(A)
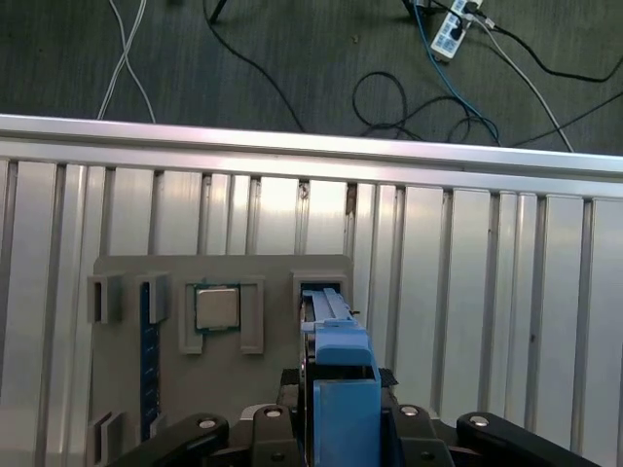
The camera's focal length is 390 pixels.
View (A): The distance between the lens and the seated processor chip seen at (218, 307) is 30 cm.
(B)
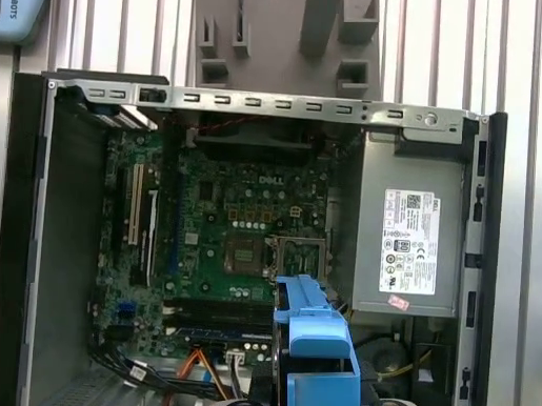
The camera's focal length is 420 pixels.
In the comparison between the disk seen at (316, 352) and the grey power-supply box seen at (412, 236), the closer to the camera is the disk.
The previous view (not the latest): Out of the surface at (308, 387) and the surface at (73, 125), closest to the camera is the surface at (308, 387).
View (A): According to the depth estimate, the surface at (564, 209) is 32 cm from the camera.
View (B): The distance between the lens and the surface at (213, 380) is 41 cm.
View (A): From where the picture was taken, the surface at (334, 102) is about 117 cm away.
